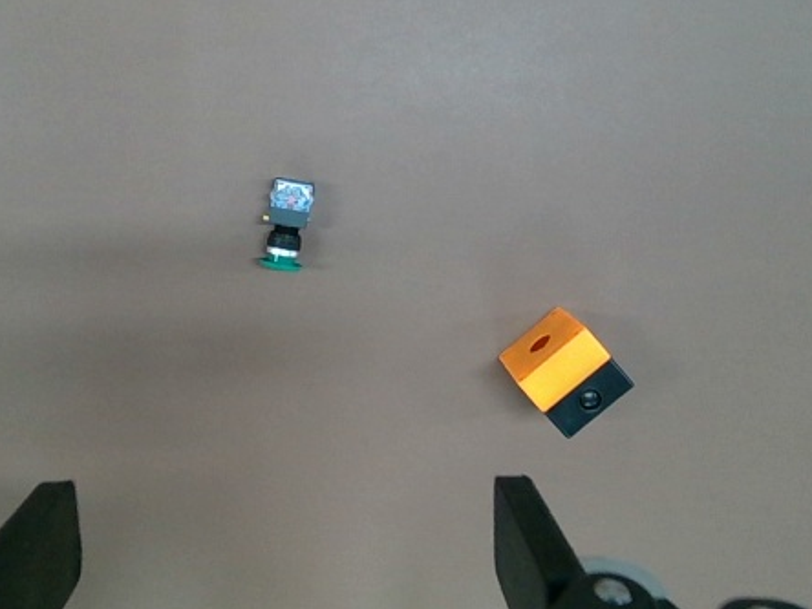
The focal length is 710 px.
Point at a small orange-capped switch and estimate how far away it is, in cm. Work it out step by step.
Location: (558, 363)
Opposite edges: (530, 328), (600, 413)
Span in the image = sqrt((600 - 530)**2 + (413 - 328)**2) = 110 px
Real span ~ 9.2 cm
Distance from the camera = focal length * real span / span in the image = 710 * 9.2 / 110 = 59.4 cm
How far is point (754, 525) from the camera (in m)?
0.671
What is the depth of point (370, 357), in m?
0.648
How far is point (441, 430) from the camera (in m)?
0.658
